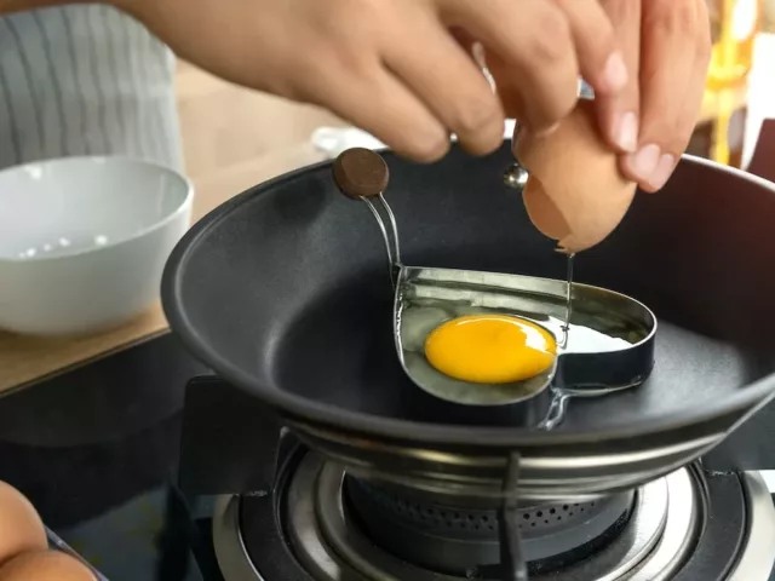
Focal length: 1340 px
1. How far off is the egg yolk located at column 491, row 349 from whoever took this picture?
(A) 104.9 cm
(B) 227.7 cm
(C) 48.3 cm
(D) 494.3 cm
C
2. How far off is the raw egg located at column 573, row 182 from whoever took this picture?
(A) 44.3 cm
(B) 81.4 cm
A
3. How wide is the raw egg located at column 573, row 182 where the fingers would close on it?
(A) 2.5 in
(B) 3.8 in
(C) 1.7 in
C
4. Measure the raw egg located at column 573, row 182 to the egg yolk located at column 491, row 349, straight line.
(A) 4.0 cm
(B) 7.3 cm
B
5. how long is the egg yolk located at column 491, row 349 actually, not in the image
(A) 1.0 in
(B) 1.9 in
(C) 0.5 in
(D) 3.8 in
B
